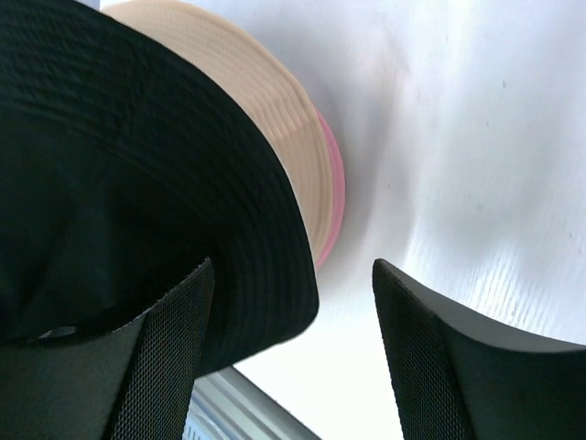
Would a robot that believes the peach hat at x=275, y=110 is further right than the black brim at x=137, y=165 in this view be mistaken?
No
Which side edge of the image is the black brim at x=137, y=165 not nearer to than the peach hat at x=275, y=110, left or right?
Right
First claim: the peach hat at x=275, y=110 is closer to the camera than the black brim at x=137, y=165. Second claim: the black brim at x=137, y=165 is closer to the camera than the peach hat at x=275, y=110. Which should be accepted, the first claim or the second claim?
The second claim
